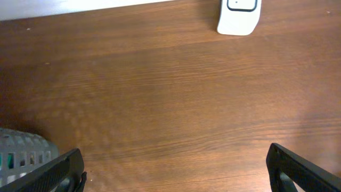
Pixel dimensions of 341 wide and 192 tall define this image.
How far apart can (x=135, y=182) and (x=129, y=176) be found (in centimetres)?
1.8

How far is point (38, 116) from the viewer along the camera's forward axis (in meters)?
0.42

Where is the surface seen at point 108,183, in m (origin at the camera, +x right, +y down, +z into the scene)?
(-0.139, 0.193, 0.382)

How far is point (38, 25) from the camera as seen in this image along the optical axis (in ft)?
1.60

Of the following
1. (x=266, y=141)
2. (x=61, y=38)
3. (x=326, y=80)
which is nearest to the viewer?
(x=266, y=141)

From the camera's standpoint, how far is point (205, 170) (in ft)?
1.26

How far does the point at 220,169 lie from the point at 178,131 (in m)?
0.12

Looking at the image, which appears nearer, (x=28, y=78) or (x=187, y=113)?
(x=187, y=113)

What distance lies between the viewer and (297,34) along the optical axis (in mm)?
465

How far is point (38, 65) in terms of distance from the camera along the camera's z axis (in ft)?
1.50

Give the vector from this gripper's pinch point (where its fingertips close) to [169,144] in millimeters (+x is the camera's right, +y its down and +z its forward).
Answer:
(-3, 77, 305)

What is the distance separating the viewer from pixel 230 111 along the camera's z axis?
41.7 centimetres

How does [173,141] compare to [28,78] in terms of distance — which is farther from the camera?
[28,78]

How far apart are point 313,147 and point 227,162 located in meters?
0.20

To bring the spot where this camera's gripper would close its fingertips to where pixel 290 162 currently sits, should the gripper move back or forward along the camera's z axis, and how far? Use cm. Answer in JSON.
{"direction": "back", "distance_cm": 2.2}

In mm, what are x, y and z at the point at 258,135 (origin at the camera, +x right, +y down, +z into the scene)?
(204, 90, 401)

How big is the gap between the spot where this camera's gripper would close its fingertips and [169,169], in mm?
320

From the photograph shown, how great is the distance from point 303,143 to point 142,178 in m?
0.38

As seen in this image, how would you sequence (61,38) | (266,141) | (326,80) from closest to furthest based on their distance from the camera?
(266,141), (326,80), (61,38)

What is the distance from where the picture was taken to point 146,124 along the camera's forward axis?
413 mm

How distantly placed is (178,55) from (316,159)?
40.2 cm

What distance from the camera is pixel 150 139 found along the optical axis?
1.327ft

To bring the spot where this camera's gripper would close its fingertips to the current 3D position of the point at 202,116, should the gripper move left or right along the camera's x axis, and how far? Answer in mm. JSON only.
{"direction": "right", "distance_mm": 76}

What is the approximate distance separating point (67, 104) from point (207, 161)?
36.7cm

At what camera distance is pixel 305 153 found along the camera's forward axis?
389mm

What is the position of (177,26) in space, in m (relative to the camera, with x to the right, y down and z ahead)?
(0.019, -0.193, 0.479)
